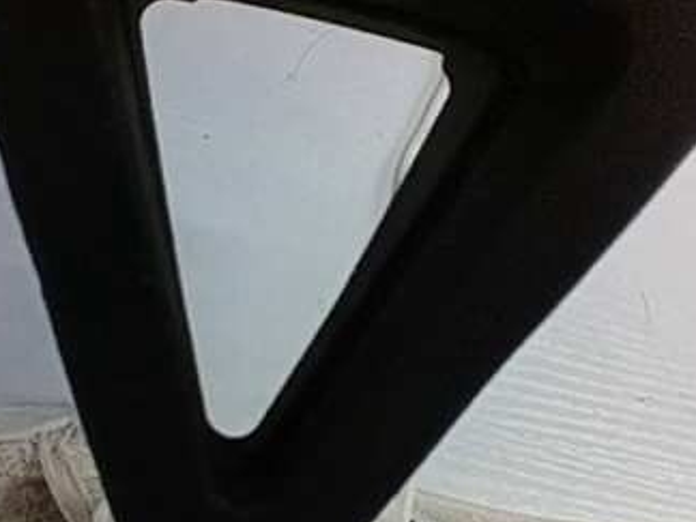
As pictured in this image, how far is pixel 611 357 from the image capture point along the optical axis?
231mm

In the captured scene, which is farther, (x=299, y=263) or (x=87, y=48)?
(x=299, y=263)

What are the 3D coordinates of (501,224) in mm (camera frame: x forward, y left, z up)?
(55, -12, 3)

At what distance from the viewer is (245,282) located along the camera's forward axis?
8.82 inches

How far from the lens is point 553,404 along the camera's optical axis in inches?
8.65

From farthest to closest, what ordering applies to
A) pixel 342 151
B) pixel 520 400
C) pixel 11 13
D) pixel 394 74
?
pixel 394 74
pixel 342 151
pixel 520 400
pixel 11 13

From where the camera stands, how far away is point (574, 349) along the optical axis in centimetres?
23.0

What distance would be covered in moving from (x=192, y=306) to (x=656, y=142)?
0.599ft

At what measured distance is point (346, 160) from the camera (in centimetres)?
25.2

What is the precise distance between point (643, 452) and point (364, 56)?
0.175 m

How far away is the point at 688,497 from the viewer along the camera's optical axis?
21.1cm

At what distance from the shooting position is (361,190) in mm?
247

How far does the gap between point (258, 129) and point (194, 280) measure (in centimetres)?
6.3

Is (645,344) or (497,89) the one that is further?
(645,344)

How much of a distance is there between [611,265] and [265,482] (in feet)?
0.687

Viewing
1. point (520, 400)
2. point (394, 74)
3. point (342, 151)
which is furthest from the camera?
point (394, 74)

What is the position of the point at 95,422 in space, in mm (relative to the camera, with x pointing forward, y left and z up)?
(60, 22, -14)

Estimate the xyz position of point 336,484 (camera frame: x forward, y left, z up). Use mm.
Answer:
(65, 1, -20)

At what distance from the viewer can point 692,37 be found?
0.047 m

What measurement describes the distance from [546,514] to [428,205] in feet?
0.571

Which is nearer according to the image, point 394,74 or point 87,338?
point 87,338

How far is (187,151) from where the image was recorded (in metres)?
0.245
